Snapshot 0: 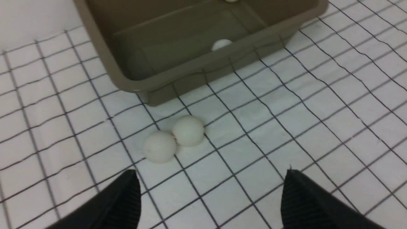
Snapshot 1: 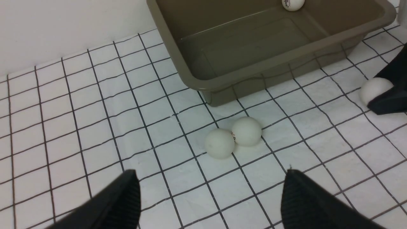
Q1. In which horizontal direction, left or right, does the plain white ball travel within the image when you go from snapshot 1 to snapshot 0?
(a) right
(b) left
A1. b

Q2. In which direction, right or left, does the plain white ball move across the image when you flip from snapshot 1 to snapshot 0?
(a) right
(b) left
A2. b

